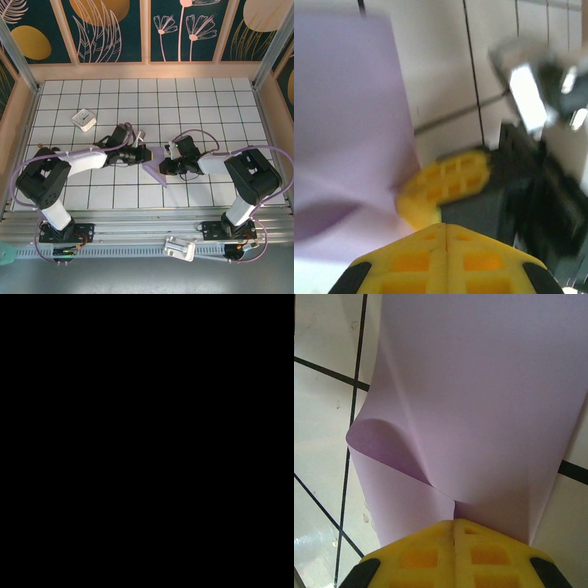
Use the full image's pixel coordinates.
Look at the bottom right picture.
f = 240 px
- fingertips to the paper at (497, 386): 2.2 inches
